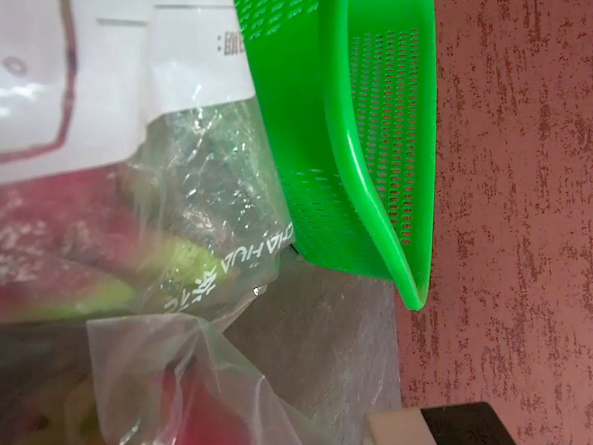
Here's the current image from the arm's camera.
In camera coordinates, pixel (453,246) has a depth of 754 millimetres.
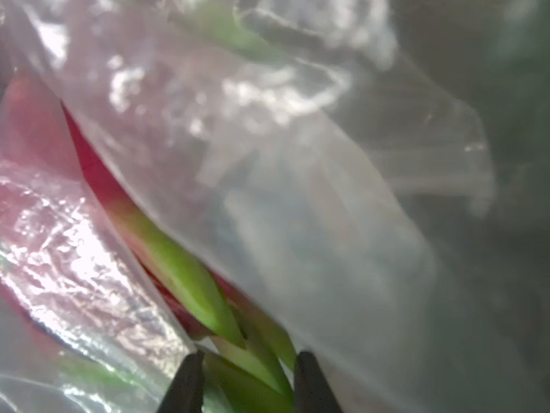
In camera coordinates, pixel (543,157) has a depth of 119 millimetres.
